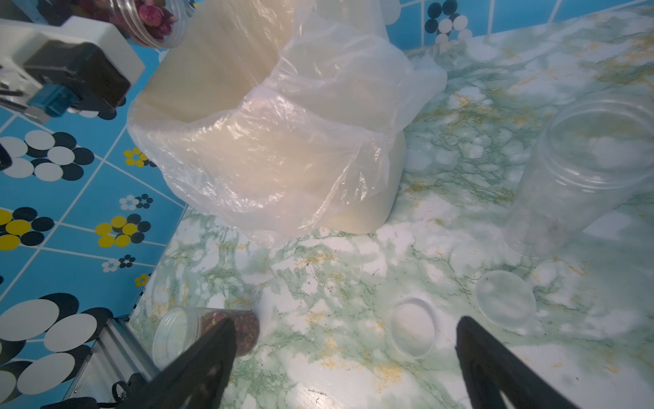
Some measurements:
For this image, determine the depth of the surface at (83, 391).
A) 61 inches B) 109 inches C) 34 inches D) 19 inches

D)

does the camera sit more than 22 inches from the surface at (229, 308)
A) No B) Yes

A)

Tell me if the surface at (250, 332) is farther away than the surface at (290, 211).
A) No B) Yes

B)

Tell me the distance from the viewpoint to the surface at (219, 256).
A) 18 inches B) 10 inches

A)

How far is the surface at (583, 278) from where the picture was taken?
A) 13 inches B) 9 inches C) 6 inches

B)

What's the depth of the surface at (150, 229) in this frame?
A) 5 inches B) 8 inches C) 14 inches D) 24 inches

D)

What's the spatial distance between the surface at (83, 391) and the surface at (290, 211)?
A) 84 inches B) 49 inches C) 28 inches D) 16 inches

C)

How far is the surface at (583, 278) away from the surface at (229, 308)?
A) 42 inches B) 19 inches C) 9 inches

B)

